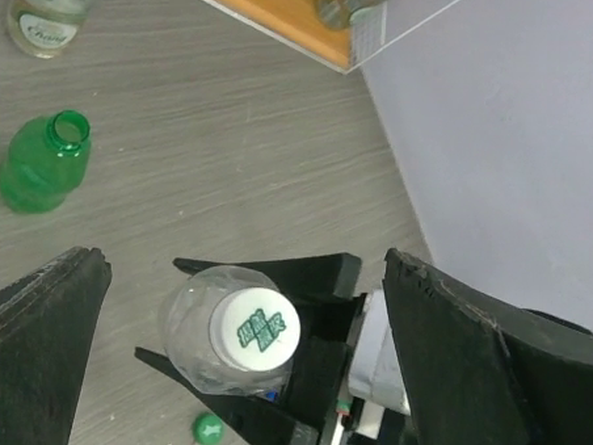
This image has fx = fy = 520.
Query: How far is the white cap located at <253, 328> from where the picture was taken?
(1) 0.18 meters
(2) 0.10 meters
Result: 1
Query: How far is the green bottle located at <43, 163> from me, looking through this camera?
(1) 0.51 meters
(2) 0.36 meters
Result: 2
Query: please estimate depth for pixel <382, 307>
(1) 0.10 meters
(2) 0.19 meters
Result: 2
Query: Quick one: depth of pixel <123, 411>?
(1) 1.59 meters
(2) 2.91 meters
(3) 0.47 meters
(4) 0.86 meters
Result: 3
